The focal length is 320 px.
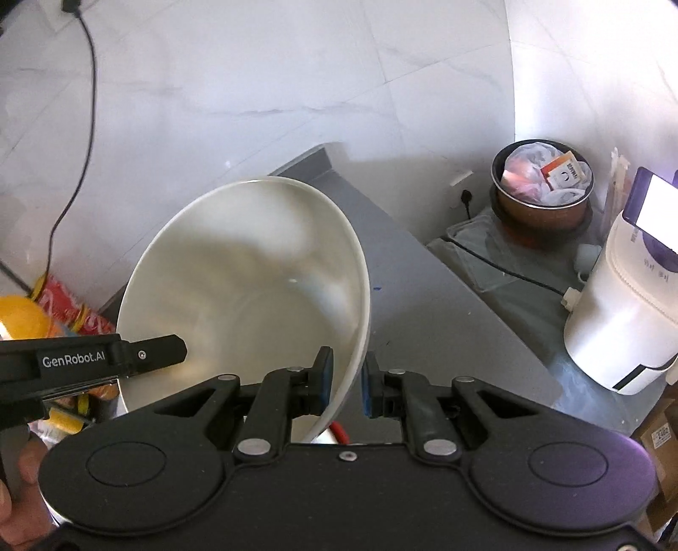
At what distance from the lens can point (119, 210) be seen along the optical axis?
40.4 centimetres

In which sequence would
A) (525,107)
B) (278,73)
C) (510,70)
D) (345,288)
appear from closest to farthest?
1. (345,288)
2. (278,73)
3. (510,70)
4. (525,107)

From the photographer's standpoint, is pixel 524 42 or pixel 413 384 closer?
pixel 413 384

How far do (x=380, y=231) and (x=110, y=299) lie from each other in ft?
1.700

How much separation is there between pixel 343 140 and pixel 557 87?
21.13 inches

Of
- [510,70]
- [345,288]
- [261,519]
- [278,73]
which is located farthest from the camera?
[510,70]

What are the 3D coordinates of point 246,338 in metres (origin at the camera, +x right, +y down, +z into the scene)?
(-0.063, 0.036, 0.185)

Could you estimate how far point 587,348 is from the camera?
1.255 ft

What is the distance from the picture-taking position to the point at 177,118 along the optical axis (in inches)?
14.56

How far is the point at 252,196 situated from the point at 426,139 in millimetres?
572

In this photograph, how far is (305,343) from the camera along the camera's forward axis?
0.567 ft

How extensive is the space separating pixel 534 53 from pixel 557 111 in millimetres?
155

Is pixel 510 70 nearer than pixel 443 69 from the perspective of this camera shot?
No

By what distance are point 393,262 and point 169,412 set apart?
0.334 metres

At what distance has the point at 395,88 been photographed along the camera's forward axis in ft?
1.660

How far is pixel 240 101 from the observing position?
40.4 centimetres

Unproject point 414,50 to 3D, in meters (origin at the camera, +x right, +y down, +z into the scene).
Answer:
(0.125, -0.432, 0.465)

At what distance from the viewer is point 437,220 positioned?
81.1 cm

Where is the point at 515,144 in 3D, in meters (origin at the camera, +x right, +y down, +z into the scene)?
(0.380, -0.308, 0.591)

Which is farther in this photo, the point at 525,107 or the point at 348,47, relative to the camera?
the point at 525,107

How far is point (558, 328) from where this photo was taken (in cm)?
48.1

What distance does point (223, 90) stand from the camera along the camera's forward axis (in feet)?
1.244

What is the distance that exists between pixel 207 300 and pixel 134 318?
50 mm
